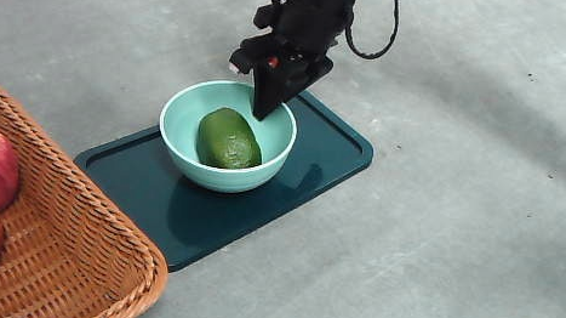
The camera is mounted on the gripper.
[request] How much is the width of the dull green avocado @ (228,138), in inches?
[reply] 2.1 inches.
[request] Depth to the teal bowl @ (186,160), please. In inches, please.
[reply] 18.6 inches.
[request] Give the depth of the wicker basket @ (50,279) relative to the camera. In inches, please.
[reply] 16.8 inches.
